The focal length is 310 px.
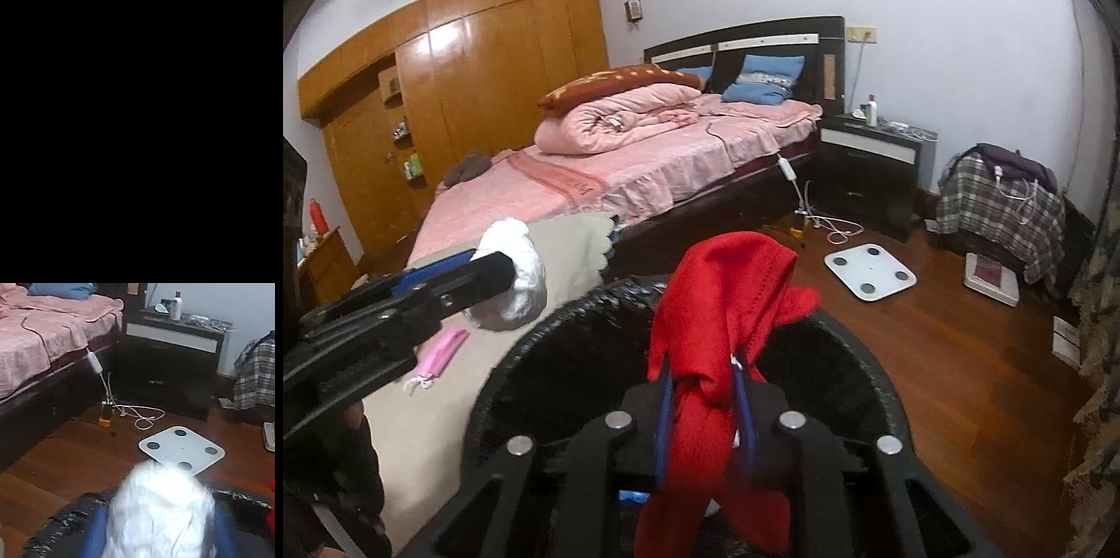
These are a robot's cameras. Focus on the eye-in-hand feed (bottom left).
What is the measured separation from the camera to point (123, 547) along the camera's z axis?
0.10 m

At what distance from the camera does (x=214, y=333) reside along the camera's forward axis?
133.4cm

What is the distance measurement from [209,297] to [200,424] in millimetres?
726

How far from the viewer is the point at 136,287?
168.9 centimetres

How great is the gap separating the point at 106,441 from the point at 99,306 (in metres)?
0.73

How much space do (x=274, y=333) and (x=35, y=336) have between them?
1.12 metres

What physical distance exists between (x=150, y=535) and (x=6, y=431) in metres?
1.06

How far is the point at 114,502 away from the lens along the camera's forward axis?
0.381 feet

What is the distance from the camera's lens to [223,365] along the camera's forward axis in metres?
1.76

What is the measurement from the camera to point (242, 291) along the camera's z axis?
1.54m

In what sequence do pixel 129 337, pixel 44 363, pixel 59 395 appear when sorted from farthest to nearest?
pixel 129 337 > pixel 59 395 > pixel 44 363

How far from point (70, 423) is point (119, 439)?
0.26 m

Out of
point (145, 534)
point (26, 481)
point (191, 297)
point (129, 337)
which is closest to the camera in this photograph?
point (145, 534)

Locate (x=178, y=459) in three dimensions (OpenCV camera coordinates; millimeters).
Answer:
(164, 159, 1236)

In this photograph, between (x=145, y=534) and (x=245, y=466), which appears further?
(x=245, y=466)

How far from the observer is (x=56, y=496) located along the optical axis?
1017 millimetres

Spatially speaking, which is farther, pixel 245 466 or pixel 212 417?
pixel 212 417

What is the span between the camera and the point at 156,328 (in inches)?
56.42

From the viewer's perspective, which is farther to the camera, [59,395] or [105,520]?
[59,395]

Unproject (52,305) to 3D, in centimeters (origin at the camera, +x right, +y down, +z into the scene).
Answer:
(-44.5, -59.3, 149.1)

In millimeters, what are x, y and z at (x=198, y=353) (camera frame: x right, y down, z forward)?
(282, -312, 1404)

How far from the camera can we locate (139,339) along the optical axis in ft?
4.89

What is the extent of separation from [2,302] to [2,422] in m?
0.68
